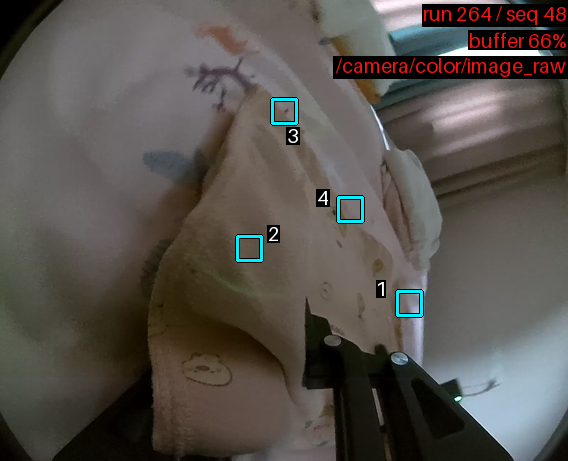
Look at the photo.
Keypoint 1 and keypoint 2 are sixty-one centimetres apart.
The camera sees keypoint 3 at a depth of nineteen centimetres.
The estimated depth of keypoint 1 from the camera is fifty-three centimetres.
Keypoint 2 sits seven centimetres from the camera.
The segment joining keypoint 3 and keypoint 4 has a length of fifteen centimetres.
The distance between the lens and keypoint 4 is twenty-seven centimetres.
